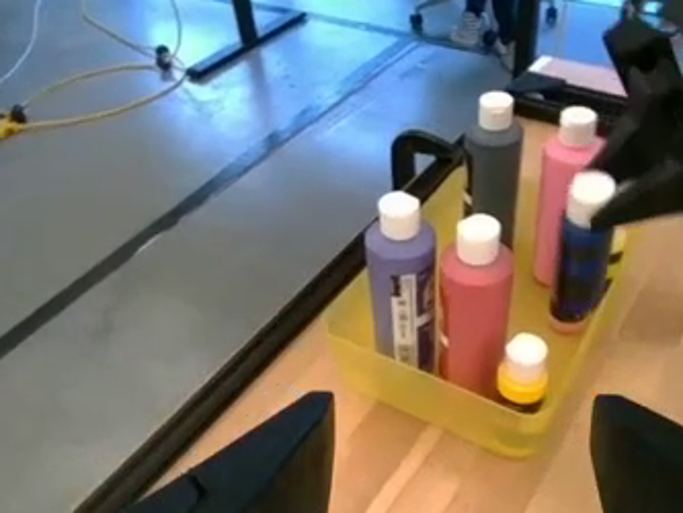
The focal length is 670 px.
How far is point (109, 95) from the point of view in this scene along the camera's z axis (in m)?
2.937

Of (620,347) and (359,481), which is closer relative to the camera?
(359,481)

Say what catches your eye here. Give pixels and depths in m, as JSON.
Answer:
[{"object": "yellow tray", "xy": [415, 378], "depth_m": 0.463}]

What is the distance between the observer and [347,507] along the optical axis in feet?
1.492

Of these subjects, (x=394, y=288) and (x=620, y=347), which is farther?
(x=620, y=347)

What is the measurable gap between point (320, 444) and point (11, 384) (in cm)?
186.5

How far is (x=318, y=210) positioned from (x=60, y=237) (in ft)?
2.709

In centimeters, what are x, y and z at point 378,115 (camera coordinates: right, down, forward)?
(15.0, -54.2, 262.6)

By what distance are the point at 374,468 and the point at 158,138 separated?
7.685 ft

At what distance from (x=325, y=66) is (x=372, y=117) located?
0.503 meters

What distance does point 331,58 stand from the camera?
305.8 cm

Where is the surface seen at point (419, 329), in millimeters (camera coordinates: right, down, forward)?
(57, 53, 478)

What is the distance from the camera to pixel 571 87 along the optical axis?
853mm

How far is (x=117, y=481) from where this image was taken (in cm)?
47.7

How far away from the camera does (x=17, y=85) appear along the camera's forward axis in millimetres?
3059

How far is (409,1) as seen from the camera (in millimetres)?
3474

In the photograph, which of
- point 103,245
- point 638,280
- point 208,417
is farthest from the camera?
point 103,245

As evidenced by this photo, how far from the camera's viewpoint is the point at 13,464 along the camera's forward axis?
154.6 cm
